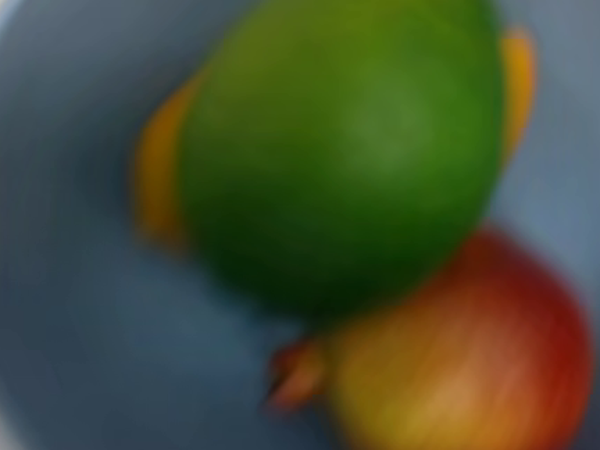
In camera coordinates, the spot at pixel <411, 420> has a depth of 20.7 centimetres.
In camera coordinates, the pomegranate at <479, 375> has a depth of 20.6 centimetres.
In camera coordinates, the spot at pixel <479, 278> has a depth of 21.5 centimetres.
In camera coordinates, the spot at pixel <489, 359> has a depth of 20.7 centimetres.
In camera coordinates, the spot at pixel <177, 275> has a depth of 25.3 centimetres.
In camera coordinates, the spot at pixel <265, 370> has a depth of 24.5 centimetres.
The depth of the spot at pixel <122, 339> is 22.8 centimetres.
